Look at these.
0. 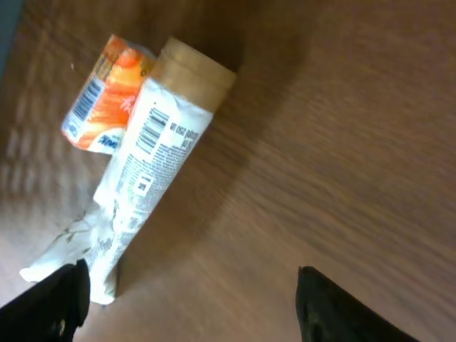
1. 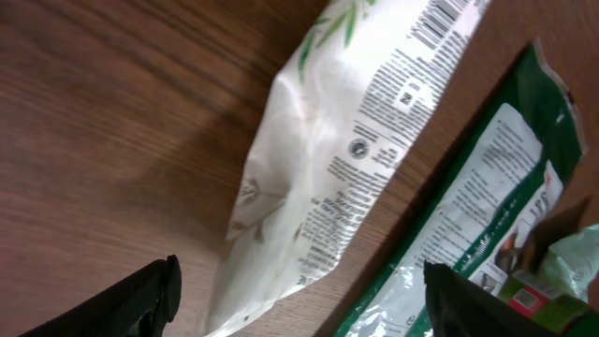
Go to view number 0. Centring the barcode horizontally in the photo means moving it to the right.
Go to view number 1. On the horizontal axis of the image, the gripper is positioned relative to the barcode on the left.
